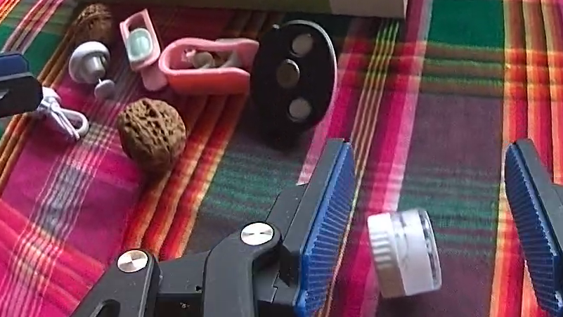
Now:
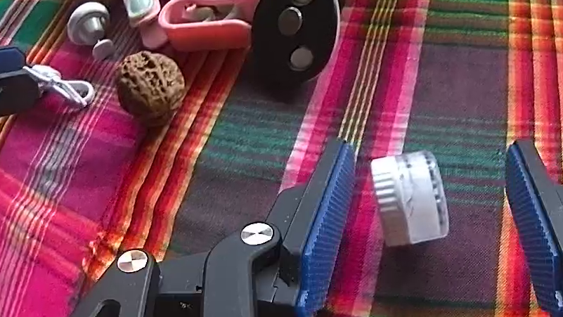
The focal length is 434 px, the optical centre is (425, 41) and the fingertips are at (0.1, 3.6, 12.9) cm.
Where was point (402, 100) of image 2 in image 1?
[398, 151]
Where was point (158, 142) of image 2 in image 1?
[161, 187]
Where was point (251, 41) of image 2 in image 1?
[250, 88]
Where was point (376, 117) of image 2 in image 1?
[372, 168]
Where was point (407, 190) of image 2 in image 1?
[402, 248]
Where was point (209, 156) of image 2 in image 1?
[211, 203]
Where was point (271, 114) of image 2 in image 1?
[270, 162]
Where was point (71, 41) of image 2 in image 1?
[72, 79]
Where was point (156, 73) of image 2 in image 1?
[158, 122]
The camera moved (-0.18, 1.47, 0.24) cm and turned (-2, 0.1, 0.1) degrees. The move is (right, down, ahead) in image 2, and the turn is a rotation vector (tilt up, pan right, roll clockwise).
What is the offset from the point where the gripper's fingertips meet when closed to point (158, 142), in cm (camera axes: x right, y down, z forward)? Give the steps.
In image 1: (161, 187)
Lens distortion: too large to triangulate
Estimated depth ≈ 14.8 cm
Right of the camera ≈ -10.8 cm
Down from the camera ≈ 4.1 cm
From the fingertips = (right, down, depth) - fingertips = (-10.8, 4.1, 14.8) - (0.1, 3.6, 12.9) = (-10.9, 0.5, 1.9) cm
Would closing now pinch that exact spot? no
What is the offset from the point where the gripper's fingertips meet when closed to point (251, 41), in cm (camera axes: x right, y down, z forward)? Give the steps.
In image 1: (250, 88)
Lens distortion: too large to triangulate
Estimated depth ≈ 17.1 cm
Right of the camera ≈ -7.2 cm
Down from the camera ≈ 0.0 cm
From the fingertips = (right, down, depth) - fingertips = (-7.2, 0.0, 17.1) - (0.1, 3.6, 12.9) = (-7.3, -3.6, 4.2) cm
Would closing now pinch that exact spot? no
